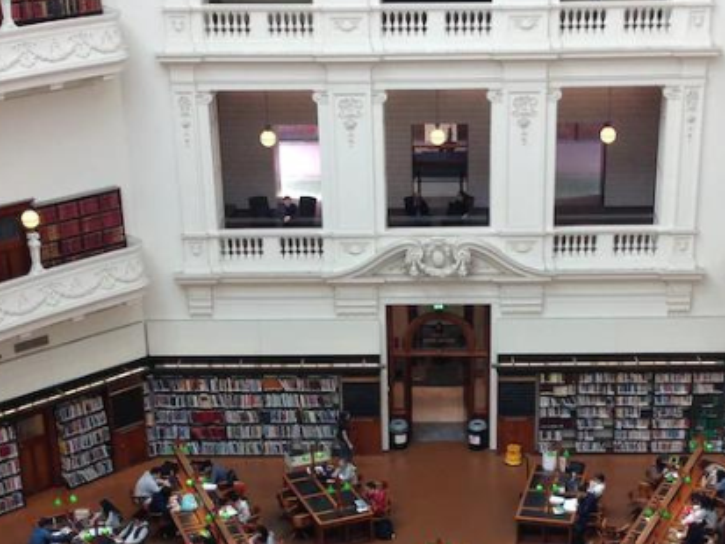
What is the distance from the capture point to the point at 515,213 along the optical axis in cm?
2354

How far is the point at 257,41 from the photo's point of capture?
22.9 meters

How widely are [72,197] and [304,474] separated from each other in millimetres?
5705

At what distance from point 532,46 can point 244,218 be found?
644 cm

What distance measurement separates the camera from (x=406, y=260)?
2353 cm

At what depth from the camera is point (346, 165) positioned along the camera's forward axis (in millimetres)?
23353

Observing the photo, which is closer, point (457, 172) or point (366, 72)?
point (366, 72)

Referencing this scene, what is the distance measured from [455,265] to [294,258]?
105 inches

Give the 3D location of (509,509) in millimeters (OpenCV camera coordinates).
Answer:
(2411, 3886, 23236)

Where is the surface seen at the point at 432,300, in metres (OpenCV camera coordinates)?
(1.18, 0.49, 24.08)

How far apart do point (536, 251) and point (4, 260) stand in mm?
8417

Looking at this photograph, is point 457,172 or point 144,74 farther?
point 457,172

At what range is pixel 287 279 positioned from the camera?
2386cm

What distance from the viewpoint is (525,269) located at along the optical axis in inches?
929

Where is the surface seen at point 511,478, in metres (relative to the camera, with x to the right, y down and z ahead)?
(2.54, 3.51, 24.22)

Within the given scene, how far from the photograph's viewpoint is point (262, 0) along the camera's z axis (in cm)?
2608

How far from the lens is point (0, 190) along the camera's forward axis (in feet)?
73.0

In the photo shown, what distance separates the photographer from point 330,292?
947 inches

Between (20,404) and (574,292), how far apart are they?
9.19 meters

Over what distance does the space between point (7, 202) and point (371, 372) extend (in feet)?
21.4

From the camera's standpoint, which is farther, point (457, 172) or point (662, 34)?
point (457, 172)
